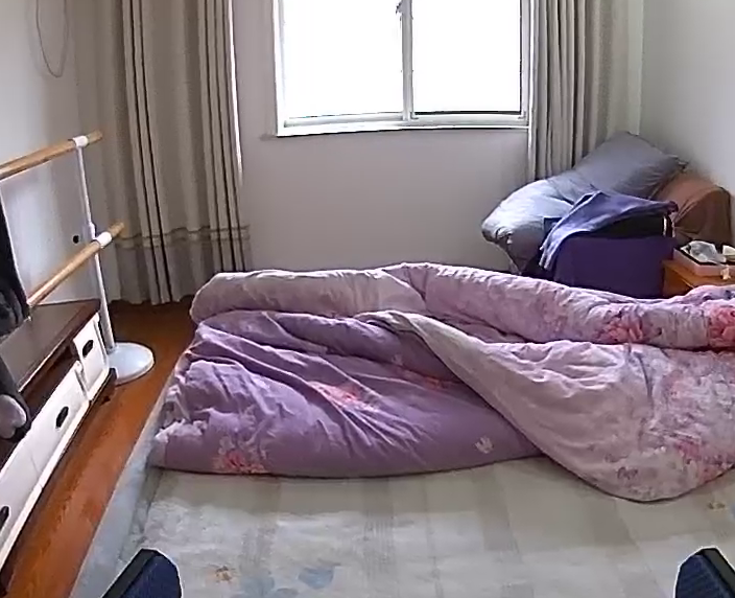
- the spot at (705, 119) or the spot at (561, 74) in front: the spot at (705, 119)
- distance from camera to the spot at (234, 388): 4.5 ft
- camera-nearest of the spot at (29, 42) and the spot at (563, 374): the spot at (563, 374)
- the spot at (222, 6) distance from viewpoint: 10.1 ft
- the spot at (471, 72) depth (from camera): 11.4 ft
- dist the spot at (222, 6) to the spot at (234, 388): 8.2 ft
